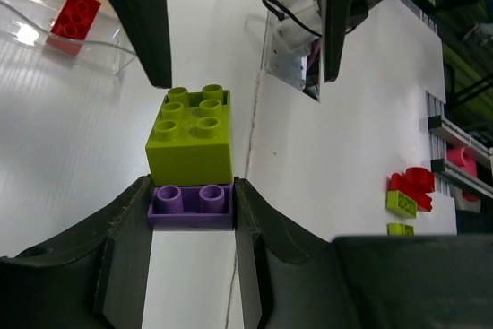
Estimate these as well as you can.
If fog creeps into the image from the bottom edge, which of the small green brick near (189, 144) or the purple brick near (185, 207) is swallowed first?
the purple brick
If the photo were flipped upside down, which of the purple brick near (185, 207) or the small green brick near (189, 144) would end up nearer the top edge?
the purple brick
